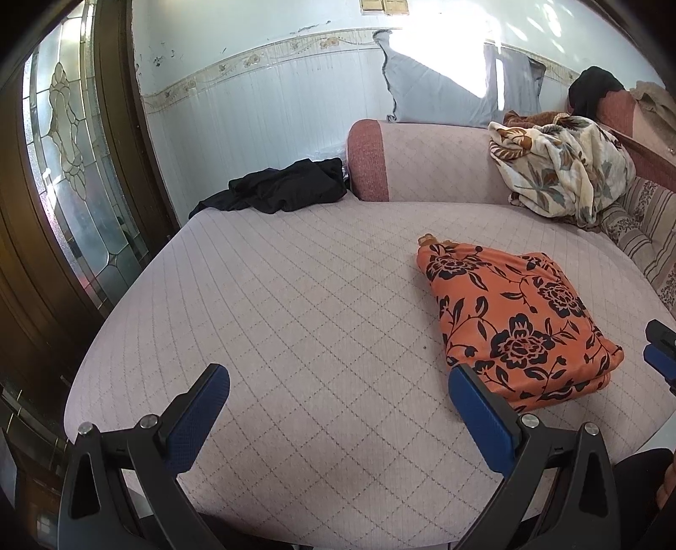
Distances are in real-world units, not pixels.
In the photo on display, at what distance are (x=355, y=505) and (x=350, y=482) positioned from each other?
0.075 ft

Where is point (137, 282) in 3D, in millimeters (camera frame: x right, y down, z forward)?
(-474, -20, 487)

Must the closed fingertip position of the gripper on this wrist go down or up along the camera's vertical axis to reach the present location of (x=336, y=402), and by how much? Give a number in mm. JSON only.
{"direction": "down", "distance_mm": 77}

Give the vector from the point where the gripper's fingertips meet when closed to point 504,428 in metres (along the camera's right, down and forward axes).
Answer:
(0.053, 0.008, -0.070)

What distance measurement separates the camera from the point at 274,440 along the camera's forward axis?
0.704ft

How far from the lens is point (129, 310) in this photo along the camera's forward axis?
15.80 inches

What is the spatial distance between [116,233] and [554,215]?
4.529ft

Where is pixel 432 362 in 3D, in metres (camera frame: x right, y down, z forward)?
(0.106, 0.080, 0.268)

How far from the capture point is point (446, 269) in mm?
304

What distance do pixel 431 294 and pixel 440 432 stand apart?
0.204m

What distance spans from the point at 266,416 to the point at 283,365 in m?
0.066

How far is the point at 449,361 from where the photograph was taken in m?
0.239

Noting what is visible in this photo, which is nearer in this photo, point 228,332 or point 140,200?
point 228,332

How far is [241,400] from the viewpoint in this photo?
9.91 inches

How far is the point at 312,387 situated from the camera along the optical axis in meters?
0.260

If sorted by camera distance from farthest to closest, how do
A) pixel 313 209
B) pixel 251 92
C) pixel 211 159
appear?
pixel 211 159, pixel 251 92, pixel 313 209

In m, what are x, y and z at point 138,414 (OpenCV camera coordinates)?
(-0.247, 0.154, 0.226)

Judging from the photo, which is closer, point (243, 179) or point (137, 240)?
point (243, 179)

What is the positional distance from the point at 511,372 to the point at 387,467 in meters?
0.138

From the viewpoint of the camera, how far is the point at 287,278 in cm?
41.9

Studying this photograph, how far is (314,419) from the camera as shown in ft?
0.758

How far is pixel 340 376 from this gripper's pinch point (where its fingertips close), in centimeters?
14.9

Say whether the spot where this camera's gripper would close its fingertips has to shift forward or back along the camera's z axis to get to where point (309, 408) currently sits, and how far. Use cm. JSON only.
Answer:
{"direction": "forward", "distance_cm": 11.0}

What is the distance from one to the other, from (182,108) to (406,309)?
115.8 cm

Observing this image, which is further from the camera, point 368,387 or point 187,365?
point 187,365

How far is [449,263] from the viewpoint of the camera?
0.312 metres

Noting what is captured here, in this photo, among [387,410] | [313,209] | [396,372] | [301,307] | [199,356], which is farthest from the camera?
[313,209]
